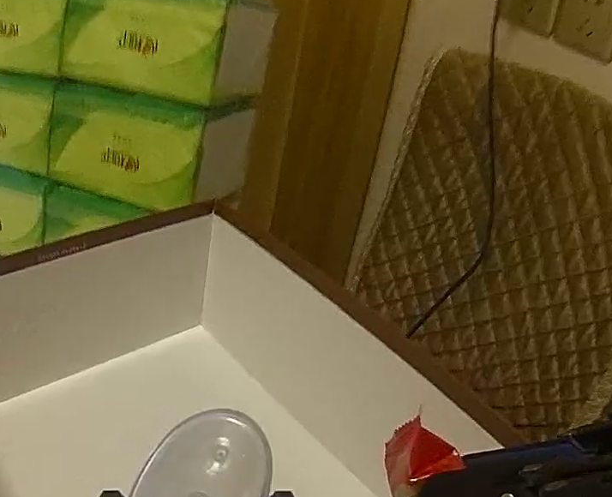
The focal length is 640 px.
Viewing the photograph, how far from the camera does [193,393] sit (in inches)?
17.43

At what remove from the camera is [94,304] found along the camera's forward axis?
0.414m

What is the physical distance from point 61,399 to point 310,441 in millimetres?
177

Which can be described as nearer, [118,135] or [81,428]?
[81,428]

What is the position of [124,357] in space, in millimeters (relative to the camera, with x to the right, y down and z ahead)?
(-135, 80, 459)

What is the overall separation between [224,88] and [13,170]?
0.646 feet

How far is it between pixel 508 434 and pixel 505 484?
0.125 m

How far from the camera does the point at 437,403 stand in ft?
1.126

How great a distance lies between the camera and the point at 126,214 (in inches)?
18.71

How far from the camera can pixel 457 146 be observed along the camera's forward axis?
815 millimetres

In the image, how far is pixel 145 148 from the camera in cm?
45.4

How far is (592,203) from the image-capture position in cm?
69.1

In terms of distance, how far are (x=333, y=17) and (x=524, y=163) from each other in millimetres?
299

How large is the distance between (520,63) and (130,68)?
0.543 m

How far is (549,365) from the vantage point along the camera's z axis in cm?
74.5

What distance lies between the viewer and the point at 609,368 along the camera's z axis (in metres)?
0.683

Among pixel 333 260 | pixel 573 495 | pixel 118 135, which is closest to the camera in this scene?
pixel 573 495

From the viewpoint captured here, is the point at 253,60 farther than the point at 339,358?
Yes

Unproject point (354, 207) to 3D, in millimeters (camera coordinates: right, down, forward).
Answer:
(78, -66, 1026)

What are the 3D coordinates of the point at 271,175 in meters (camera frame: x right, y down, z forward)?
(-0.045, -0.099, 0.859)

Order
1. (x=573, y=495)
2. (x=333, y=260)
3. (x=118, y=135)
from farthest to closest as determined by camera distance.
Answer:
(x=333, y=260)
(x=118, y=135)
(x=573, y=495)
